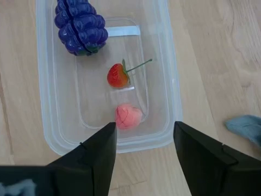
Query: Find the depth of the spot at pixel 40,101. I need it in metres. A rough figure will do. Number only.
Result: 0.20
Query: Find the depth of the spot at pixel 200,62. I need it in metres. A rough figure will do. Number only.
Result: 0.22
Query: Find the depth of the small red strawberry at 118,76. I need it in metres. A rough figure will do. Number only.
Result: 0.19
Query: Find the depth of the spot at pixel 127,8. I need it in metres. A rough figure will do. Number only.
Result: 0.22
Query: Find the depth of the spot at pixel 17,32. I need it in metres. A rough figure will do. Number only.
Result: 0.21
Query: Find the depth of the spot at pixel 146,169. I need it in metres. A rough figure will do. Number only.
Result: 0.20
